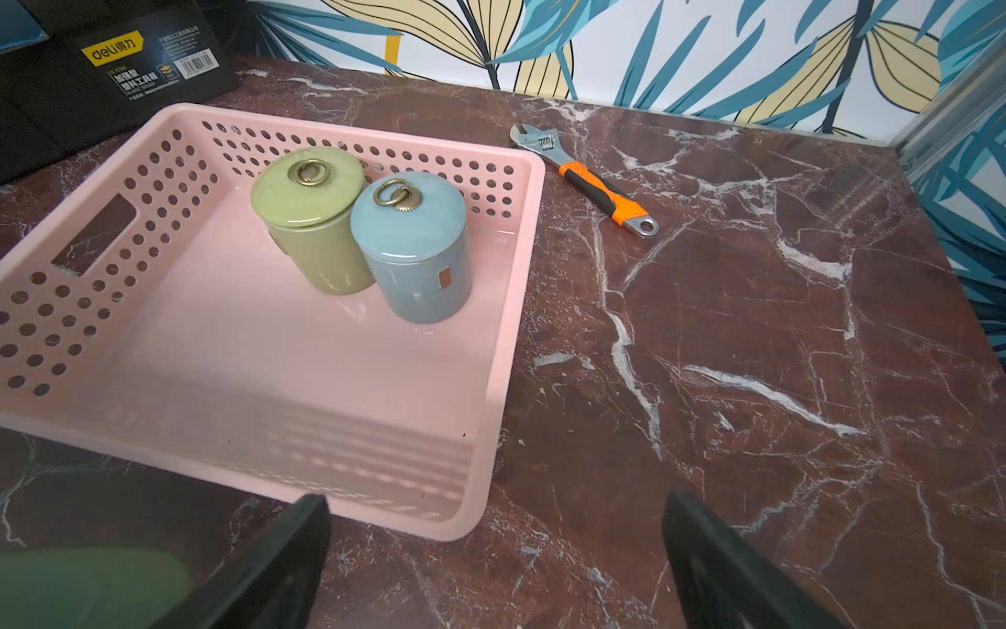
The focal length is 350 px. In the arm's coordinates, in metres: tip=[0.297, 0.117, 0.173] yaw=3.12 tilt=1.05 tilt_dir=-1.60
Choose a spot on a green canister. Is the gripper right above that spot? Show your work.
Green canister: at (305, 191)
Where the gripper would land: (492, 539)
Gap right in the image ≈ -0.131 m
Gap up in the image ≈ 0.187 m
Image right, in the arm's axes = (cos(yaw), sin(yaw)) = (cos(3.12), sin(3.12)) = (-1.000, 0.022)
Image up, in the arm's axes = (-sin(yaw), cos(yaw)) = (-0.022, -1.000)
Move = gap right × image right + gap up × image up = -0.131 × (-1.000, 0.022) + 0.187 × (-0.022, -1.000) = (0.127, -0.190) m
Target = tip + move = (0.297, 0.117) + (0.127, -0.190) = (0.424, -0.073) m
Distance to move = √(0.127² + (-0.190)²) = 0.229 m
Lined up (within 0.02 m)? 0.229 ≥ 0.02, so no
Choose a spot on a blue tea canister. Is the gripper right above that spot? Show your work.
Blue tea canister: at (410, 215)
Where the gripper would land: (492, 539)
Gap right in the image ≈ -0.056 m
Gap up in the image ≈ 0.167 m
Image right, in the arm's axes = (cos(yaw), sin(yaw)) = (cos(3.12), sin(3.12)) = (-1.000, 0.022)
Image up, in the arm's axes = (-sin(yaw), cos(yaw)) = (-0.022, -1.000)
Move = gap right × image right + gap up × image up = -0.056 × (-1.000, 0.022) + 0.167 × (-0.022, -1.000) = (0.052, -0.168) m
Target = tip + move = (0.297, 0.117) + (0.052, -0.168) = (0.349, -0.051) m
Distance to move = √(0.052² + (-0.168)²) = 0.176 m
Lined up (within 0.02 m)? 0.176 ≥ 0.02, so no
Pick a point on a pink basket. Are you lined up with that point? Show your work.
Pink basket: at (183, 361)
Where the gripper would land: (492, 539)
Gap right in the image ≈ -0.250 m
Gap up in the image ≈ 0.113 m
Image right, in the arm's axes = (cos(yaw), sin(yaw)) = (cos(3.12), sin(3.12)) = (-1.000, 0.022)
Image up, in the arm's axes = (-sin(yaw), cos(yaw)) = (-0.022, -1.000)
Move = gap right × image right + gap up × image up = -0.250 × (-1.000, 0.022) + 0.113 × (-0.022, -1.000) = (0.248, -0.119) m
Target = tip + move = (0.297, 0.117) + (0.248, -0.119) = (0.545, -0.002) m
Distance to move = √(0.248² + (-0.119)²) = 0.275 m
Lined up (within 0.02 m)? 0.275 ≥ 0.02, so no
